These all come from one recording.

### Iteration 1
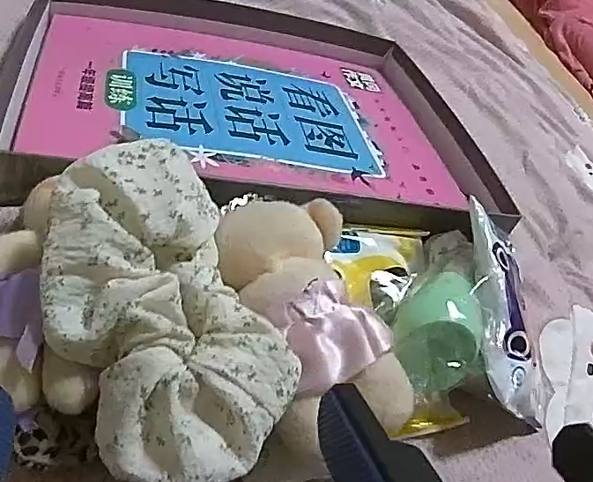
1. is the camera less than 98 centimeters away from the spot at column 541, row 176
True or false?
True

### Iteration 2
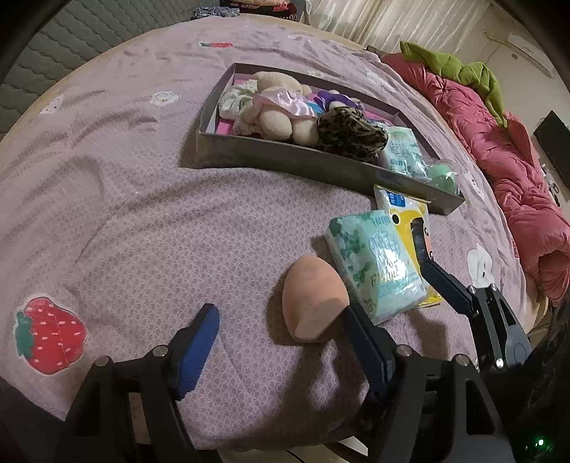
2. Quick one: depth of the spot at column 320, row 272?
Maybe 12.1 centimeters.
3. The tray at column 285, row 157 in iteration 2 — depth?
Depth: 15.1 centimeters.
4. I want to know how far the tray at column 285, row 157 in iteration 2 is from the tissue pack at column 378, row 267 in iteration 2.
roughly 10.1 centimeters
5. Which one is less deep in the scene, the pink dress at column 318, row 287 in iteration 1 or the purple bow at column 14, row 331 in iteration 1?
The closer one is the purple bow.
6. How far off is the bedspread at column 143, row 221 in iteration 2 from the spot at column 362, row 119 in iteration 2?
Just about 16.5 centimeters.
